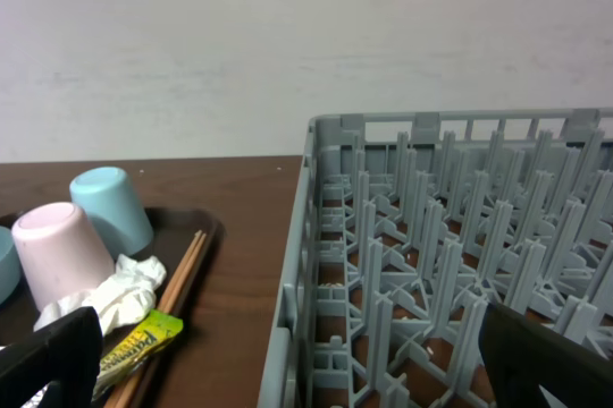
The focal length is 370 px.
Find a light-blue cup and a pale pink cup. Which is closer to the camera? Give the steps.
Light-blue cup: at (103, 193), depth ≈ 36.6 cm
Pale pink cup: at (67, 264), depth ≈ 31.5 cm
Depths: 31.5 < 36.6
Closer to the camera: pale pink cup
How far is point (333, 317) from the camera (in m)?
0.300
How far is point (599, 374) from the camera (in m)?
0.061
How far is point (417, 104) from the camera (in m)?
0.563
